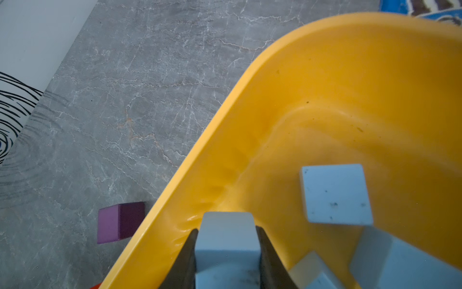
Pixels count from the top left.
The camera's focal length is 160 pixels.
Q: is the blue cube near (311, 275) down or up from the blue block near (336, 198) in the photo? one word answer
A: down
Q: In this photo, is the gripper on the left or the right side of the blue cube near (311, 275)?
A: left
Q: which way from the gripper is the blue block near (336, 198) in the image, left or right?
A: right
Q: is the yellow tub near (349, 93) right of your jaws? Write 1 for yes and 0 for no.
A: 1
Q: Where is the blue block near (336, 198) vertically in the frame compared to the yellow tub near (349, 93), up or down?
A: down
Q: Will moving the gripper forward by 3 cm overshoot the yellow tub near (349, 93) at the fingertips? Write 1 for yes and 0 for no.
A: 0
